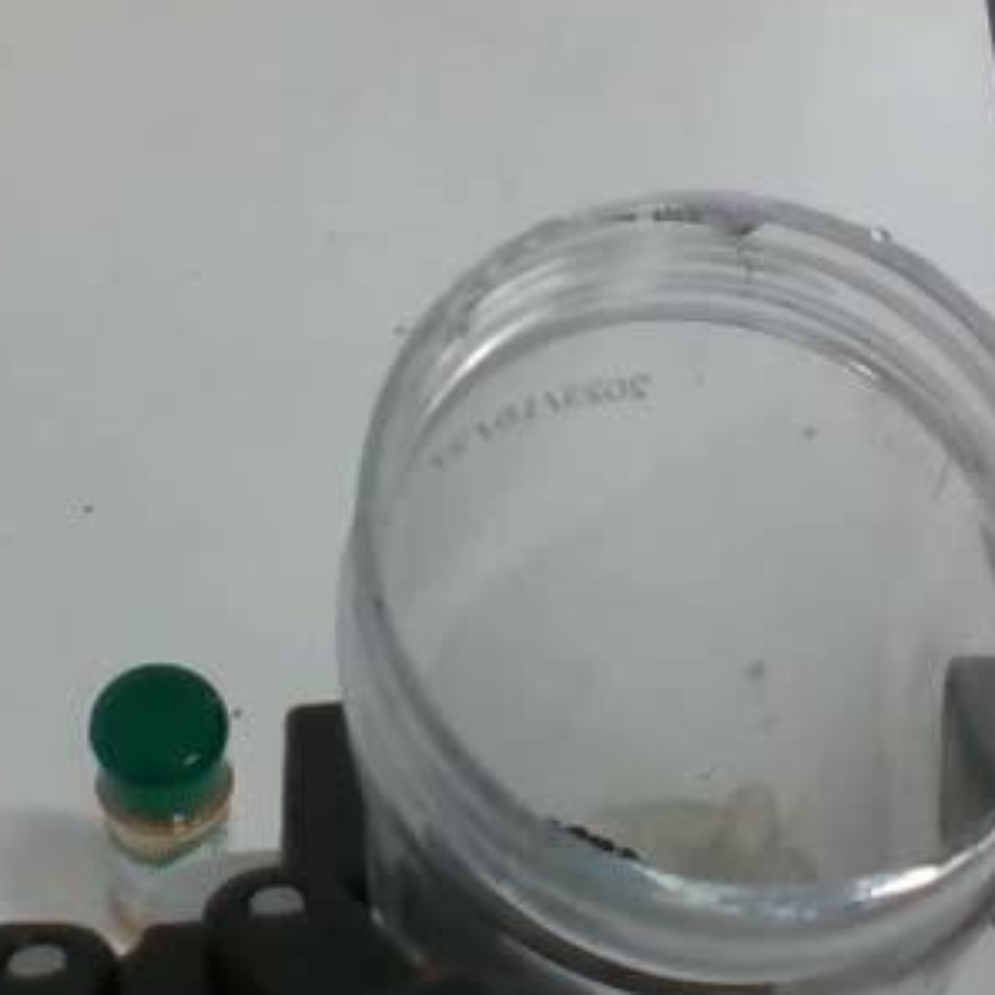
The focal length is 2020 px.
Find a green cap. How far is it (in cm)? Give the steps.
Location: (159, 721)
Edge pixels: (159, 665), (159, 815)
Apparent size = 815 − 665 = 150 px
True size ≈ 4.0 cm
Depth = focal length × true size / apparent size = 2020 × 4.0 / 150 = 53.9 cm
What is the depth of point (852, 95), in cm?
83.8
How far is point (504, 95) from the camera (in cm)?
83.3
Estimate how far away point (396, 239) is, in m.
0.780
